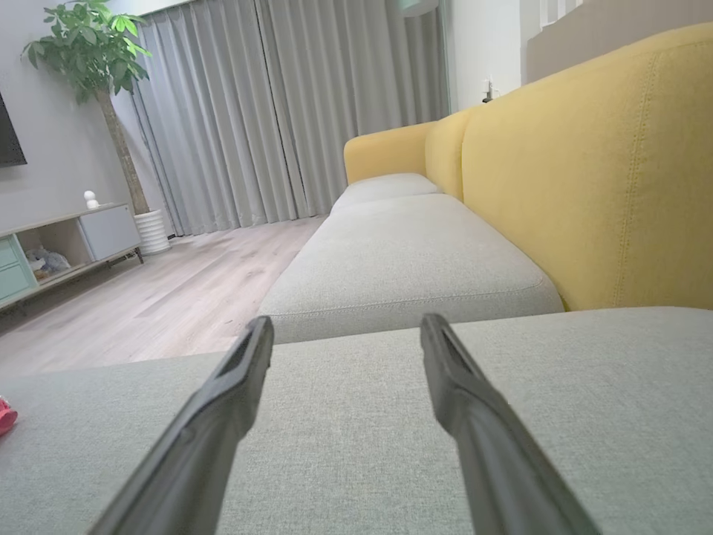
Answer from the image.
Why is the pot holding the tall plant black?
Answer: It isn't black; the pot is white.
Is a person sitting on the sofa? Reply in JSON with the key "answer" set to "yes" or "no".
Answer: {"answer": "no"}
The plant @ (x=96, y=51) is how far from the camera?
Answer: 8.8 feet
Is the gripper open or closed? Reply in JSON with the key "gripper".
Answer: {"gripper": "open"}
